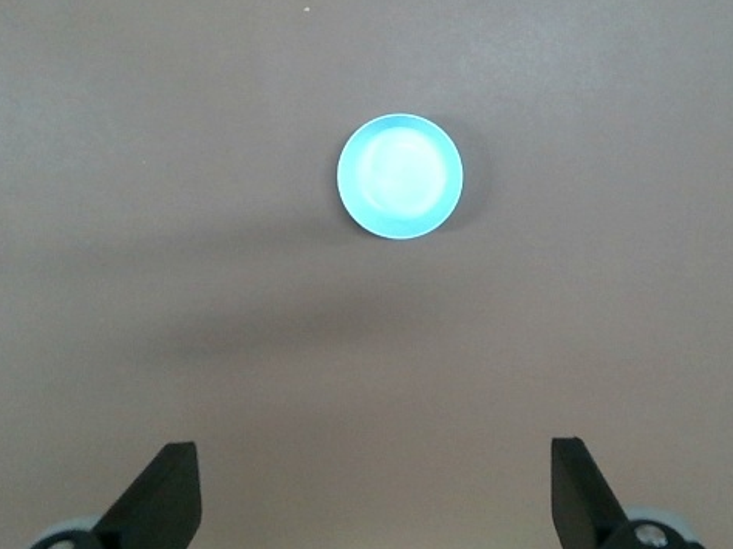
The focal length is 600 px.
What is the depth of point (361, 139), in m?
0.600
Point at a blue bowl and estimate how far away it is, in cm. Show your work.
Location: (399, 175)
Endpoints: (337, 177), (461, 177)
Size in pixels = 461 - 337 = 124 px
Real size: about 12.4 cm
Distance = focal length * real size / size in pixels = 600 * 12.4 / 124 = 60.0 cm
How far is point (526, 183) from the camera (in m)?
0.620
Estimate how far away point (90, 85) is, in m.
0.611
